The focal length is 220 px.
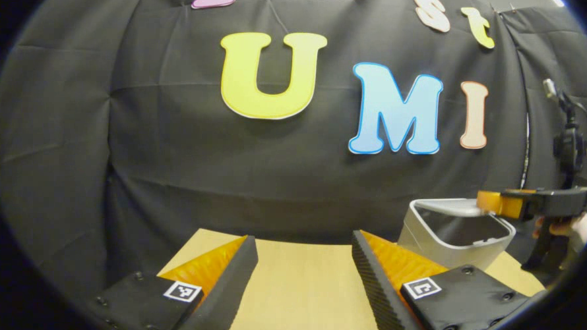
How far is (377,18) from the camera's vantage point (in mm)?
510

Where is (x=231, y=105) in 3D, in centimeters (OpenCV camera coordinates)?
(-18.8, -19.9, 59.3)

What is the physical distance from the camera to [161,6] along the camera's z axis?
0.490 metres

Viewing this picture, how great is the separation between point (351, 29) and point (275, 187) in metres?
0.637

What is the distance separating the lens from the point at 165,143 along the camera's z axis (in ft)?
2.047

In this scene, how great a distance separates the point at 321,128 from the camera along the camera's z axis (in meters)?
0.612

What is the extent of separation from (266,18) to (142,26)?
1.803ft

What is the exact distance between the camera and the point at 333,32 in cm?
53.6

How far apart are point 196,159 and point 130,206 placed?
43.8cm

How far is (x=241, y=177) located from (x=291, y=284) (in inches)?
15.97

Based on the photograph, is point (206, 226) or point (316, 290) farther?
point (206, 226)

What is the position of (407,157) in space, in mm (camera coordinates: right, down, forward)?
(377, -19, 624)

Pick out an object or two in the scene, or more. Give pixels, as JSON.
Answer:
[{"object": "wooden table", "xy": [303, 303]}, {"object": "bin", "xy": [435, 247]}]

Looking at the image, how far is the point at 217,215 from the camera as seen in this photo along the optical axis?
0.690m

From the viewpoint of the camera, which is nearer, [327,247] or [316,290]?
[316,290]

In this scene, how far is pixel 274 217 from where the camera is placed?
2.244ft

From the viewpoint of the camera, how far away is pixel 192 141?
2.041ft
